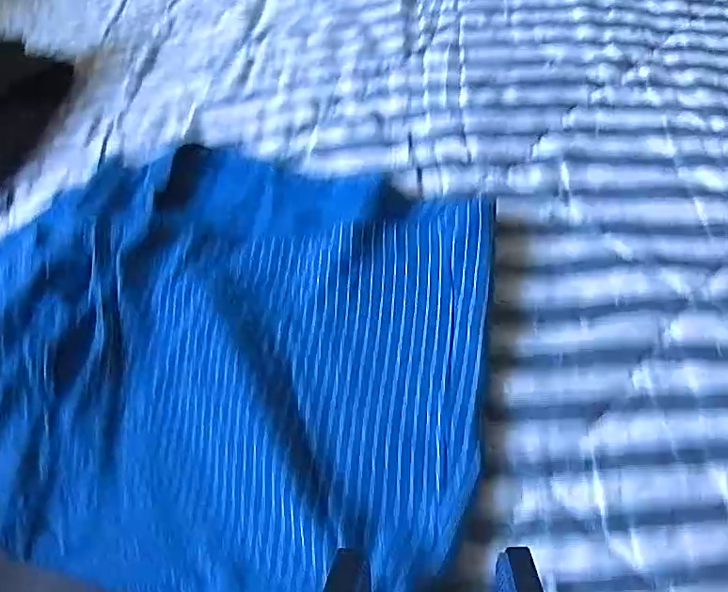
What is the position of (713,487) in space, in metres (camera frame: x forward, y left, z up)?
(0.162, -0.116, -0.059)

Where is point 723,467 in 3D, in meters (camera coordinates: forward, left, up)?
(0.165, -0.122, -0.053)

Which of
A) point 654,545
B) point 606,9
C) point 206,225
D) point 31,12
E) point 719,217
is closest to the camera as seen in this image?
point 654,545

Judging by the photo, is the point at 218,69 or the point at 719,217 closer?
the point at 719,217

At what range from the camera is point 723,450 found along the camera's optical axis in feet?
0.550

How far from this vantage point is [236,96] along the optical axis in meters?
0.333

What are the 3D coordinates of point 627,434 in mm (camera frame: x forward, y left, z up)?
(180, -89, -44)

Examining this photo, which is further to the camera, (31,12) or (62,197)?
(31,12)

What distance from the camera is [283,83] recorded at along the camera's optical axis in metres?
0.327

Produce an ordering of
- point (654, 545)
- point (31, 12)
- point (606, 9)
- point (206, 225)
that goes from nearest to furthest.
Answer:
point (654, 545), point (206, 225), point (606, 9), point (31, 12)

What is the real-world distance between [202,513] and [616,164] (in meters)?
0.225

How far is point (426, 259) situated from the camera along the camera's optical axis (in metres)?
0.231

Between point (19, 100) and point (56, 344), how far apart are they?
24.1 cm

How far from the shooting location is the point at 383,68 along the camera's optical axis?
31.4 centimetres

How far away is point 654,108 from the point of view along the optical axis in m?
0.258

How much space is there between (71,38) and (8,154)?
183mm

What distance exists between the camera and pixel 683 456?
171 millimetres

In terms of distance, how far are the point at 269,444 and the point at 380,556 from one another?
0.187 feet

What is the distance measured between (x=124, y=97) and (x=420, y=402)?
314mm

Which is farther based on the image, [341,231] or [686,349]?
[341,231]

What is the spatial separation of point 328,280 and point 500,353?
0.244ft

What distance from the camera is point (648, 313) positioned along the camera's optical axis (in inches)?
7.93

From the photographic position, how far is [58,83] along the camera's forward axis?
401 millimetres
